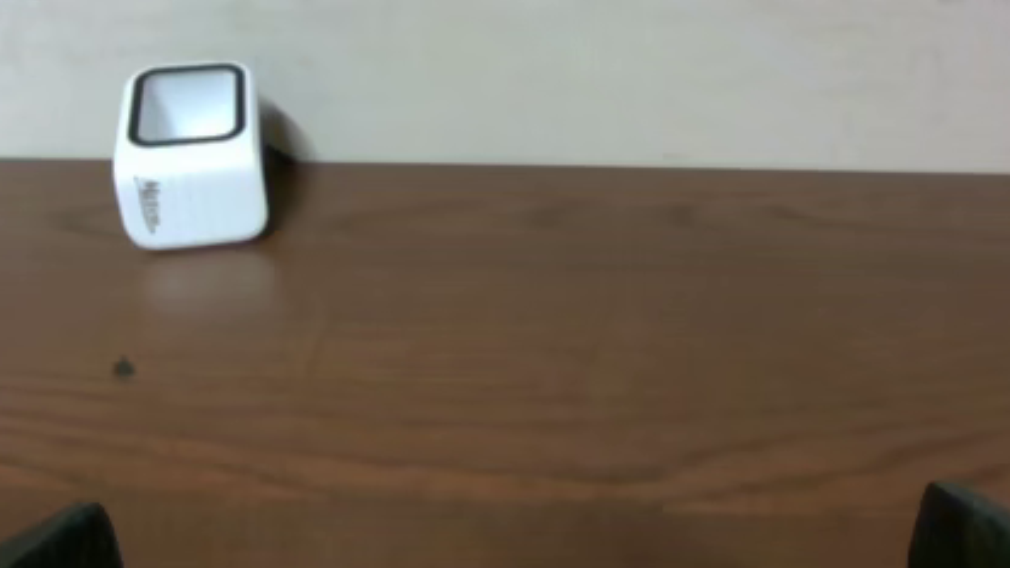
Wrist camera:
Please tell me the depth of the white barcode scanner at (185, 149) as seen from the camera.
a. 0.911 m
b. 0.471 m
b
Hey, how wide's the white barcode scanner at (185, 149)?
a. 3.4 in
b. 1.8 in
a
